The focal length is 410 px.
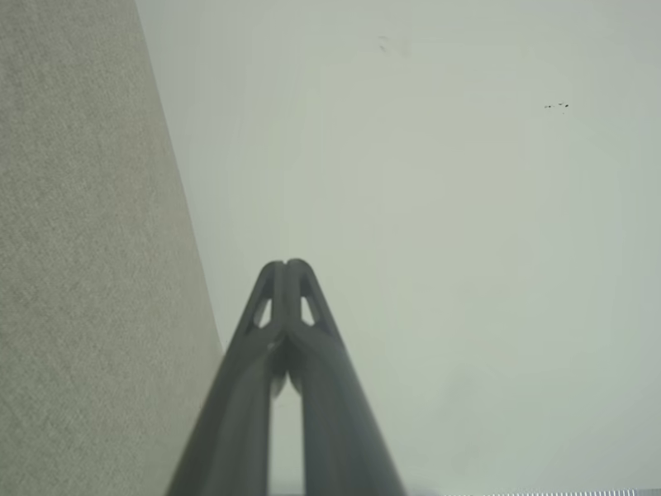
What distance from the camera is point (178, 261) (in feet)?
1.285

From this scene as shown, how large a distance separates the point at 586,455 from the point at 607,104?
2.705 feet

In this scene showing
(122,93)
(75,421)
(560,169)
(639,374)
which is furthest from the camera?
(639,374)

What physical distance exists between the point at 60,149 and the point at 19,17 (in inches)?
2.58

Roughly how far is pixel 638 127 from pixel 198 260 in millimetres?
685

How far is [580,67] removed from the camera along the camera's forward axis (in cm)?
59.0

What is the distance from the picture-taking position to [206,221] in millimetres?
692

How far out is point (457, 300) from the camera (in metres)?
0.835

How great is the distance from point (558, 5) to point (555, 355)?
645 mm

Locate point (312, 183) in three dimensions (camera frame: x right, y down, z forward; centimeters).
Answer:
(-3.0, -10.6, 66.6)

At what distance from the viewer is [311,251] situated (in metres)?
0.738

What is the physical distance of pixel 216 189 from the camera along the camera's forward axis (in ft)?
2.168

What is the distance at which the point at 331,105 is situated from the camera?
59.7cm

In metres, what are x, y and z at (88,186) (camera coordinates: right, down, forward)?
(-0.148, -0.038, 0.238)

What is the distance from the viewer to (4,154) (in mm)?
173

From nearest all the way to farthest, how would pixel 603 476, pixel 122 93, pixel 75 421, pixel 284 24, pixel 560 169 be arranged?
pixel 75 421
pixel 122 93
pixel 284 24
pixel 560 169
pixel 603 476

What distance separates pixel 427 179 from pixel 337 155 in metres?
0.156

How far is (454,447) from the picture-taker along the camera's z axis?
3.317ft

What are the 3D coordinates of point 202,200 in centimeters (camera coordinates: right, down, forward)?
(-21.5, -8.1, 67.0)

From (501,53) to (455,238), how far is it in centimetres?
30.8

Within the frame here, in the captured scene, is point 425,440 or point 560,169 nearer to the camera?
point 560,169

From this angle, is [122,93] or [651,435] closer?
[122,93]
